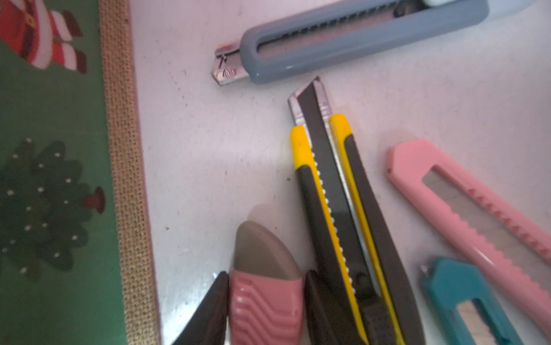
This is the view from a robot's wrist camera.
The spot at column 446, row 330 is how far from the camera?
86 mm
The spot at column 162, row 225 is how far from the camera?
106 mm
The spot at column 489, row 170 is how far from the camera?
97 mm
The spot at column 157, row 288 is how far from the camera?
103 mm
